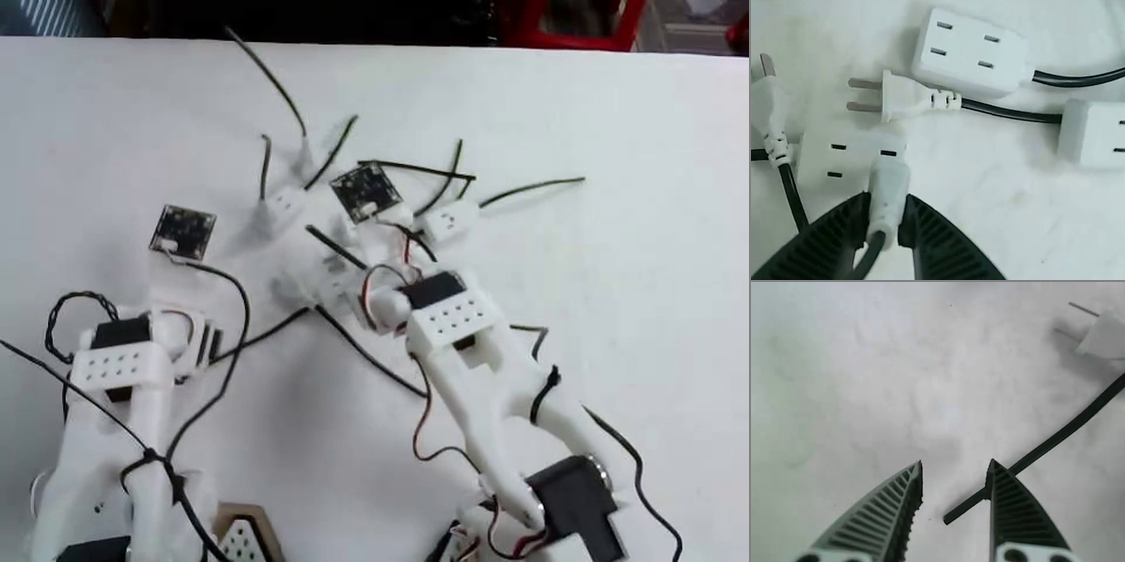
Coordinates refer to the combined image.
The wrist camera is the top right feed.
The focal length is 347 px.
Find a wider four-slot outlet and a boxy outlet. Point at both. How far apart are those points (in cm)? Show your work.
Wider four-slot outlet: at (970, 47), depth ≈ 16.1 cm
Boxy outlet: at (1099, 132), depth ≈ 15.9 cm
Offset across the image ≈ 7.0 cm
Depth offset = 16.1 - 15.9 = 0.2 cm
Total distance = √(offset across the image² + depth offset²) = √(7.0² + 0.2²) = 7.0 cm
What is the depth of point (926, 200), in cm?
17.4
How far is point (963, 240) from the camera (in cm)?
10.6
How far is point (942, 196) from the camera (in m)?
0.174
